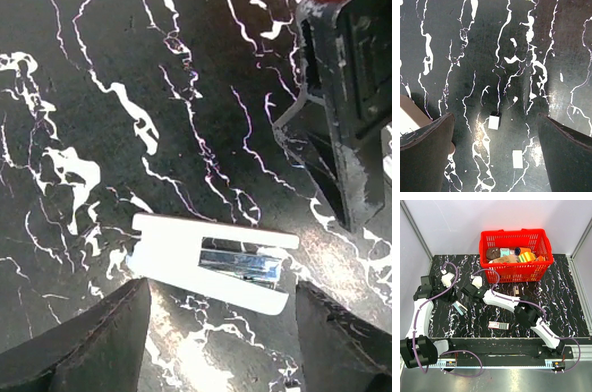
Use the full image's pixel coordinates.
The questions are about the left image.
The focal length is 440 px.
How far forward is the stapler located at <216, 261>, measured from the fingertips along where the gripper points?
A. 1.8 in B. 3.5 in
B
